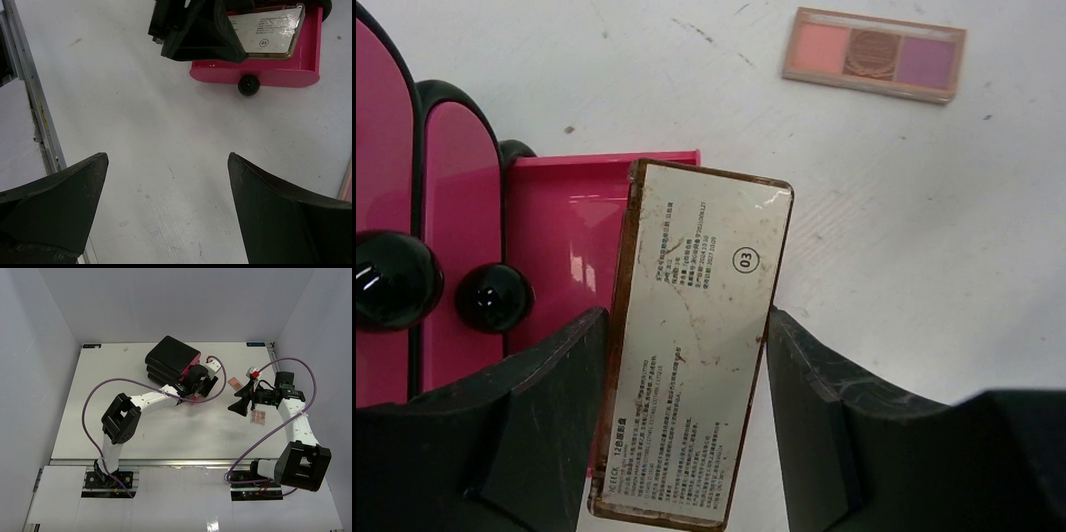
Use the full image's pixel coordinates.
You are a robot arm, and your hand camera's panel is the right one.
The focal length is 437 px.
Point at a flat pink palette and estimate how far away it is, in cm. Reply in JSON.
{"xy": [874, 68], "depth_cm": 27.1}
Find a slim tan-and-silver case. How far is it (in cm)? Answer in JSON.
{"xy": [695, 343], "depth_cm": 14.2}
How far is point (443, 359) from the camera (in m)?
0.166
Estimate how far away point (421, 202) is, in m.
0.163
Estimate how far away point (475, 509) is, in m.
0.067
